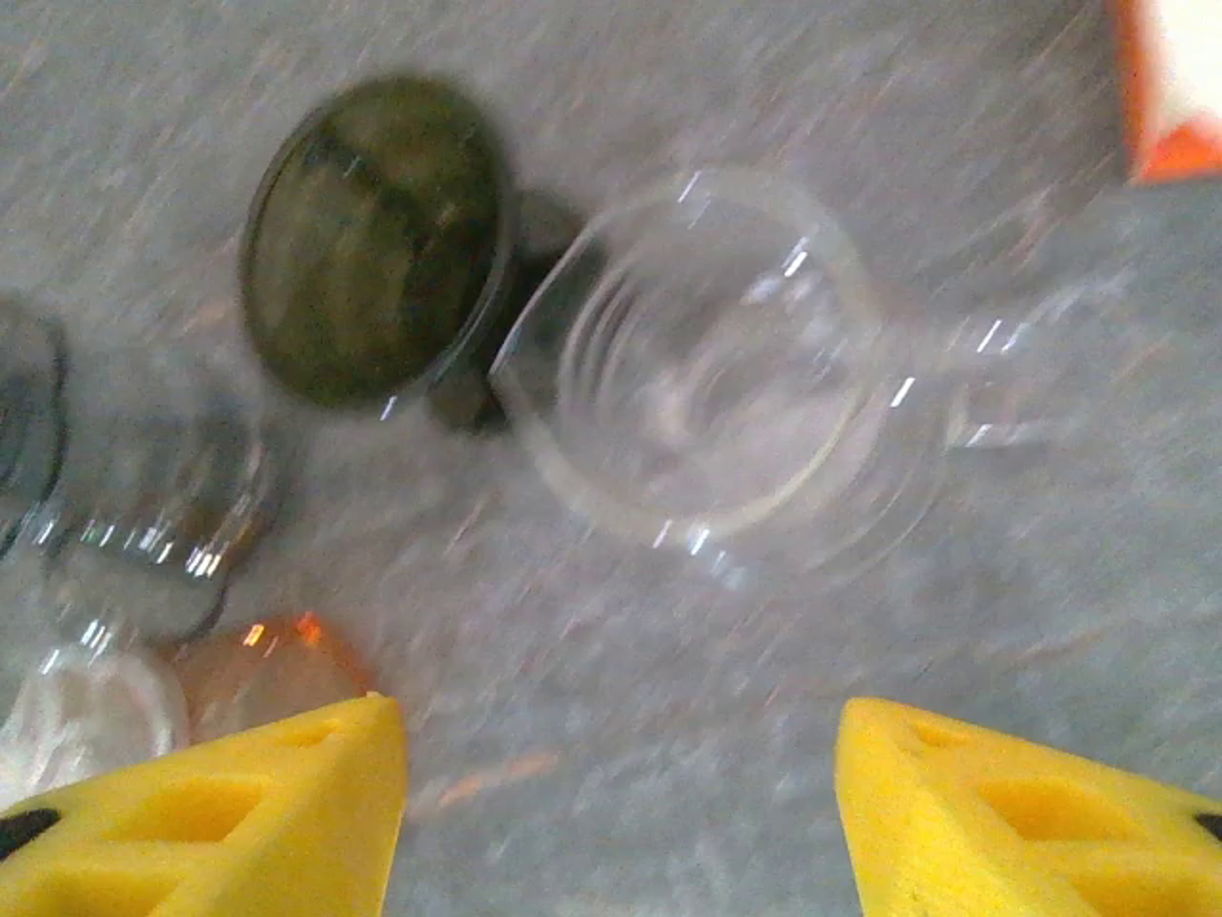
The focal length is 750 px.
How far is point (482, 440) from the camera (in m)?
0.293
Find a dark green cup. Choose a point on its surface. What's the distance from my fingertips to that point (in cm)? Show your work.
Where the fingertips would meet: at (621, 733), depth ≈ 9.3 cm
Dark green cup: at (373, 241), depth ≈ 26.2 cm
Ahead = object depth - fingertip depth = 26.2 - 9.3 = 16.9 cm
Right of the fingertips ≈ -8.7 cm
Down from the fingertips ≈ -10.9 cm
Total distance = sqrt(ahead^2 + right^2 + down^2) = sqrt(16.9^2 + (-8.7)^2 + (-10.9)^2) = 21.9 cm
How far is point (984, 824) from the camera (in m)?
0.062
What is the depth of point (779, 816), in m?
0.230
